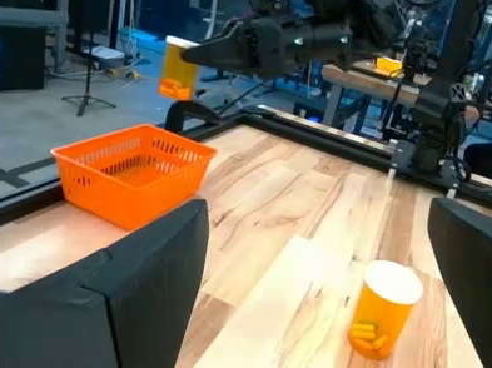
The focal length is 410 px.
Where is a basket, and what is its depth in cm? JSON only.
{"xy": [133, 169], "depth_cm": 50.5}
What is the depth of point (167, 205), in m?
0.43
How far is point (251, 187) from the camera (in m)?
0.56
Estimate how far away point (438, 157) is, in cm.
72.3
